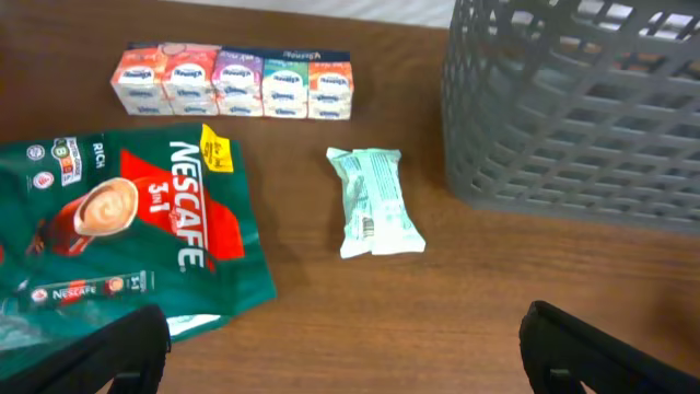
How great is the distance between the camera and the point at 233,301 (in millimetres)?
289

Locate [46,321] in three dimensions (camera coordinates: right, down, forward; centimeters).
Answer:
(-19.6, 7.9, 22.6)

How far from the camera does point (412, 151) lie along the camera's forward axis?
434 mm

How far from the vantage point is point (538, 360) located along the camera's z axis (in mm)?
88

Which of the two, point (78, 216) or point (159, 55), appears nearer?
point (78, 216)

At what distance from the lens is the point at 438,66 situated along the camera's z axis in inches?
20.89

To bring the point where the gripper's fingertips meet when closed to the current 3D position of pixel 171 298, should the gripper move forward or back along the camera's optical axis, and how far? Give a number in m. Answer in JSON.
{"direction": "forward", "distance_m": 0.156}

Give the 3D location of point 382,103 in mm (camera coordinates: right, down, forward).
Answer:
(42, -126, 475)

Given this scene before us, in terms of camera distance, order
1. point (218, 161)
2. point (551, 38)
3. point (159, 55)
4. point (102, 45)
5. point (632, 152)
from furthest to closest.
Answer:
point (102, 45)
point (159, 55)
point (218, 161)
point (632, 152)
point (551, 38)

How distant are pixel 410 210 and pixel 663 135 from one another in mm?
217

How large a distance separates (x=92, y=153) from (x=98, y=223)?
8.0 cm

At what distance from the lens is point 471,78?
0.30m

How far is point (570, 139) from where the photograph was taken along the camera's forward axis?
0.27 meters

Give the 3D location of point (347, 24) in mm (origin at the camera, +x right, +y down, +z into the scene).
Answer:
(-5, -278, 567)

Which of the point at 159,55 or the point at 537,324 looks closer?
the point at 537,324

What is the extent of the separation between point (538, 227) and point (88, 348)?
0.41 metres

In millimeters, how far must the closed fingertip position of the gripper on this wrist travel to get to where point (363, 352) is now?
233

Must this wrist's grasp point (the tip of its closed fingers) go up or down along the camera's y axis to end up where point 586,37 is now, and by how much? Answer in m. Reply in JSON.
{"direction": "up", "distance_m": 0.123}

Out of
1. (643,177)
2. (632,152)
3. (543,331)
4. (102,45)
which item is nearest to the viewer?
(543,331)

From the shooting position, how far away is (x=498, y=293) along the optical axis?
1.132 ft

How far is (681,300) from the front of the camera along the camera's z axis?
1.176 feet

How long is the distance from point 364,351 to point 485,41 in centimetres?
26.9

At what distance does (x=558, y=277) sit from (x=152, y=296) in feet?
1.21

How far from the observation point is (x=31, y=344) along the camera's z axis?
0.732 ft

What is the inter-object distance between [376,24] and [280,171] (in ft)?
1.08

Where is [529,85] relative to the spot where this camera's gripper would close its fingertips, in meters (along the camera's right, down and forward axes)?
(0.120, -0.108, 0.139)

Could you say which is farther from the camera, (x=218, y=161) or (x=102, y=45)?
(x=102, y=45)
